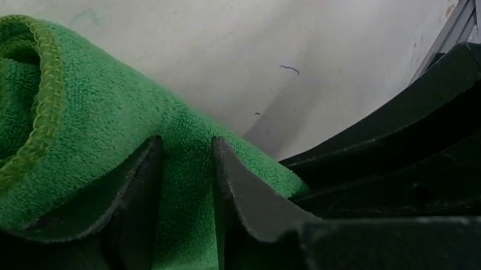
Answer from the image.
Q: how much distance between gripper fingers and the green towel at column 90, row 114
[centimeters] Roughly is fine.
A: 5
